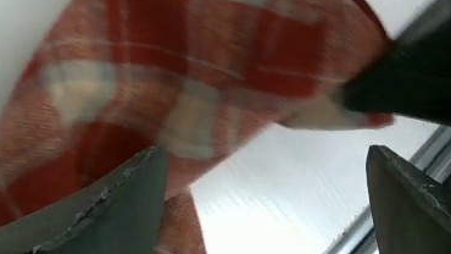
**Question:** Does the TCP fall short of the skirt at (183,50) after 5 cm along its heading?
(A) No (B) Yes
**Answer:** (B) Yes

**Question:** Sideways move to line up with the skirt at (183,50), please.
(A) left by 4.6 cm (B) right by 4.6 cm
**Answer:** (A) left by 4.6 cm

